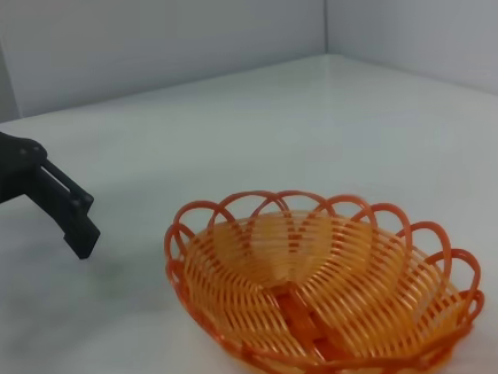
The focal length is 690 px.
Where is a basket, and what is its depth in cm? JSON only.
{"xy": [324, 294], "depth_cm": 34.8}
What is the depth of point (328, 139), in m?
0.591
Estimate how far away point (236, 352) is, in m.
0.256
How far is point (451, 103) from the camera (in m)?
0.635
